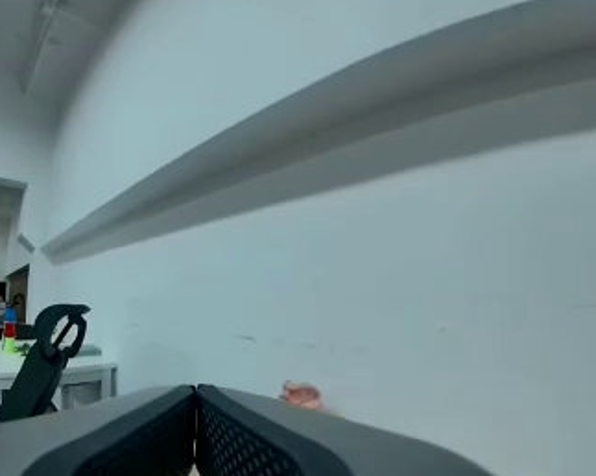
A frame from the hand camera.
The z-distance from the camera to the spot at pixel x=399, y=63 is 487 millimetres.
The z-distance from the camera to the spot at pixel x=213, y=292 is 788 millimetres.
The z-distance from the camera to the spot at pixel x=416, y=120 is 578 millimetres.
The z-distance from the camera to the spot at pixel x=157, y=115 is 825 millimetres.
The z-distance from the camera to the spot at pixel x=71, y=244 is 1582 millimetres.
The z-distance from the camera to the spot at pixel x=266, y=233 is 728 millimetres.
